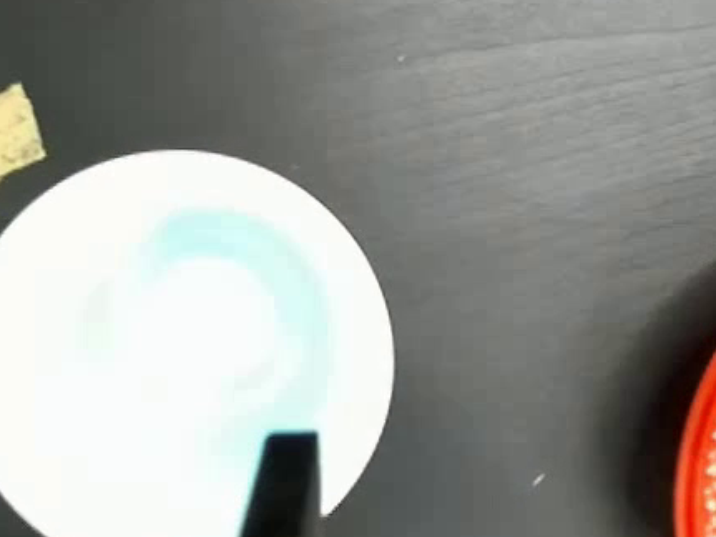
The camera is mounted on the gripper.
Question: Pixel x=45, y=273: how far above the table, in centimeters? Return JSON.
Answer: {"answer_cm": 12.1}

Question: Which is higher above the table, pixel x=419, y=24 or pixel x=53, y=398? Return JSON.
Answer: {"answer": "pixel x=53, y=398"}

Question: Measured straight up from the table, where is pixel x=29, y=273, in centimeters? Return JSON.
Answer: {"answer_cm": 12.2}

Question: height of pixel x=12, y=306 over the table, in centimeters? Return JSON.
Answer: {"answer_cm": 12.2}

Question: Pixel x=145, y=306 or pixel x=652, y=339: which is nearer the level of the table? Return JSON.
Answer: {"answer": "pixel x=652, y=339"}

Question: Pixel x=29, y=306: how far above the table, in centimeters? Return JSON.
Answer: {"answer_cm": 12.1}

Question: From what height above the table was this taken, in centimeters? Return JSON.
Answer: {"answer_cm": 39.6}

